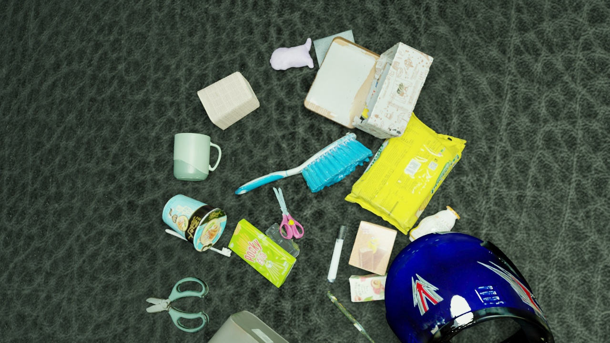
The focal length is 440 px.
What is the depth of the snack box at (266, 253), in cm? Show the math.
Opposite edges: (234, 231), (289, 273)
True size: about 15.9 cm
Apparent size = sqrt((289 - 234)^2 + (273 - 231)^2) = 69 px
Depth = focal length * true size / apparent size = 440 * 15.9 / 69 = 101.4 cm
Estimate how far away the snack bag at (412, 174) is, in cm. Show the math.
Opposite edges: (434, 131), (375, 215)
True size: about 22.2 cm
Apparent size = sqrt((434 - 375)^2 + (215 - 131)^2) = 103 px
Depth = focal length * true size / apparent size = 440 * 22.2 / 103 = 94.8 cm
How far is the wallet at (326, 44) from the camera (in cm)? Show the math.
Opposite edges: (315, 52), (354, 41)
True size: about 9.7 cm
Apparent size = sqrt((354 - 315)^2 + (52 - 41)^2) = 41 px
Depth = focal length * true size / apparent size = 440 * 9.7 / 41 = 104.1 cm
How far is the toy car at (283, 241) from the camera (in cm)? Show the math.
Opposite edges: (269, 227), (298, 255)
True size: about 9.3 cm
Apparent size = sqrt((298 - 269)^2 + (255 - 227)^2) = 40 px
Depth = focal length * true size / apparent size = 440 * 9.3 / 40 = 102.3 cm
